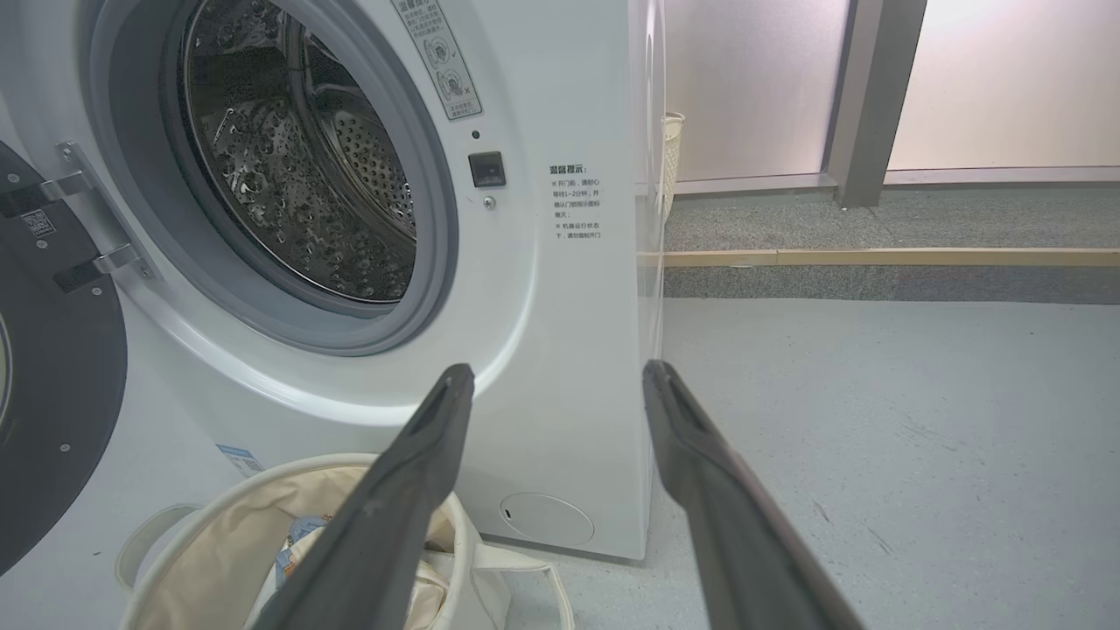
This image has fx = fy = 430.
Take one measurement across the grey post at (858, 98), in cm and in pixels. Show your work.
Real size: about 15.8 cm
Edges: (835, 95), (902, 106)
Size in the image = sqrt((902 - 835)^2 + (106 - 95)^2) = 68 px
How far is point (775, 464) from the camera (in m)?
0.629
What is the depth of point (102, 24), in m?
0.293
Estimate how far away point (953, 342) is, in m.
0.786
